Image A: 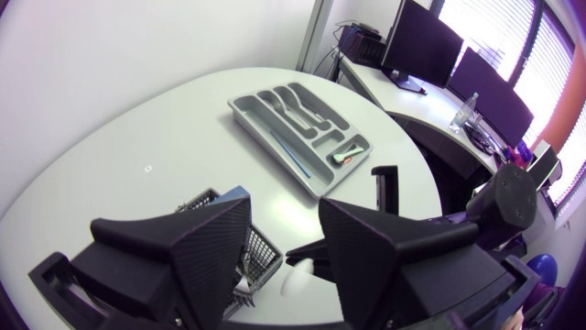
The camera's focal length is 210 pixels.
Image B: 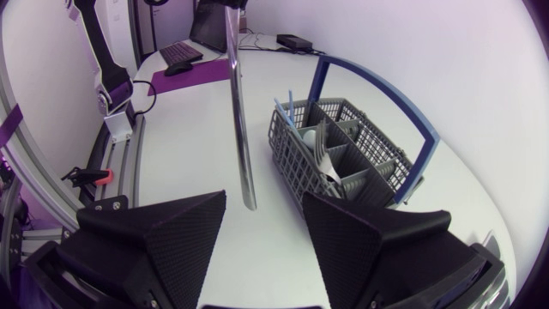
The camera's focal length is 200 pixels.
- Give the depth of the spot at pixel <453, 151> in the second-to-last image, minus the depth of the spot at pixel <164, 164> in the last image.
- 135.2cm
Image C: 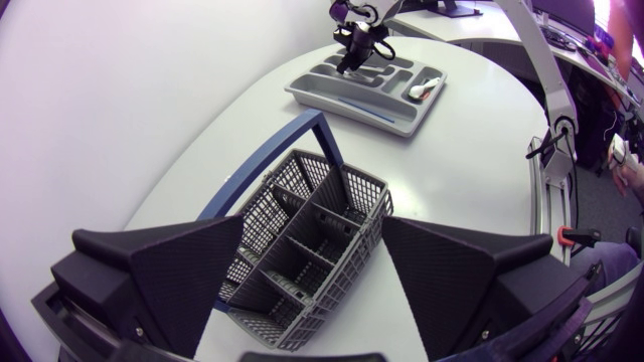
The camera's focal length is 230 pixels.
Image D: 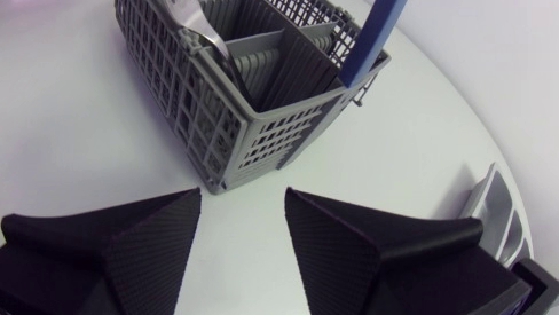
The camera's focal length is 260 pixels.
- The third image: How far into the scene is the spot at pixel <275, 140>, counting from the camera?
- 19.2cm
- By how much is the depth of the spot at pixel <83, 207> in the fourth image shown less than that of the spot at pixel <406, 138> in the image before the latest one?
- 27.8cm
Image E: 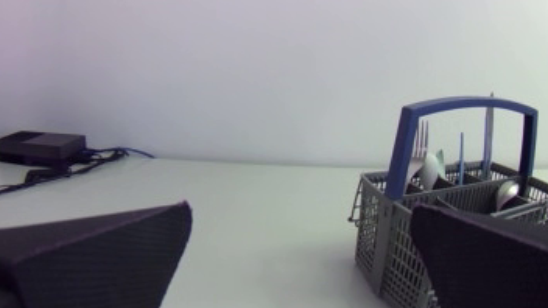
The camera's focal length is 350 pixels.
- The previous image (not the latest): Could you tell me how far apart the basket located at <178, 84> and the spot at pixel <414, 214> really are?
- 28.9cm
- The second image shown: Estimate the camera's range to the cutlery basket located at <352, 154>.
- 25.6cm
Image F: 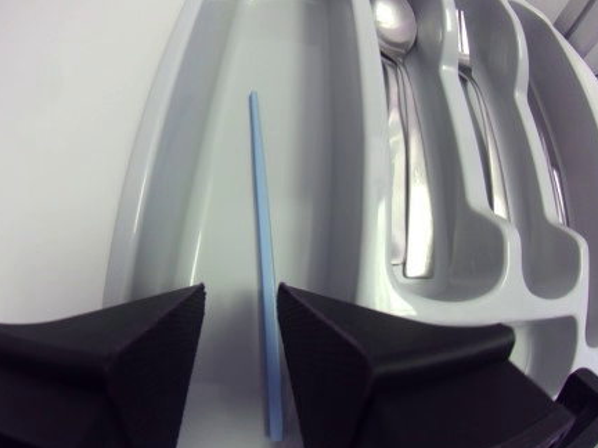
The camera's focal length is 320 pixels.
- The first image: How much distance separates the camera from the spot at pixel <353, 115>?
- 74.9cm
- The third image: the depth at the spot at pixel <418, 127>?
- 44.8cm
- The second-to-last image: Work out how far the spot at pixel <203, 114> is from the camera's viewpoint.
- 80.2cm
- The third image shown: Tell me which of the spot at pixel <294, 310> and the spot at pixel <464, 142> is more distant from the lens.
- The spot at pixel <464, 142>
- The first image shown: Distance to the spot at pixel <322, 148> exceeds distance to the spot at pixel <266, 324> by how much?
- 30.0cm
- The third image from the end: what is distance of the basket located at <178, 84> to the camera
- 14.6cm
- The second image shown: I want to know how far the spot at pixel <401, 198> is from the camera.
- 17.1cm
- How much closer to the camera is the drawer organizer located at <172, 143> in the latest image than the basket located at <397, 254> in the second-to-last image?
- 20.3cm
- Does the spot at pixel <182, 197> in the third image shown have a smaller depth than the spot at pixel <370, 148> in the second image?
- No
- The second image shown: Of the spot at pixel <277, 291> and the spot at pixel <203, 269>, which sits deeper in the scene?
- The spot at pixel <277, 291>
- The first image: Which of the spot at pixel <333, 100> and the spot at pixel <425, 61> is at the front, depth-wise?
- The spot at pixel <333, 100>
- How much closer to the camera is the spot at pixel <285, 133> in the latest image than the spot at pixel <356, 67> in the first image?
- 98.8cm
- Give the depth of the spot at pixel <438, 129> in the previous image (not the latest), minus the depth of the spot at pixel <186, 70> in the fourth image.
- 64.4cm
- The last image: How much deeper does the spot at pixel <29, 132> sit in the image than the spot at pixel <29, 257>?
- 2.0cm
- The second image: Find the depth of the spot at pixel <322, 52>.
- 98.7cm
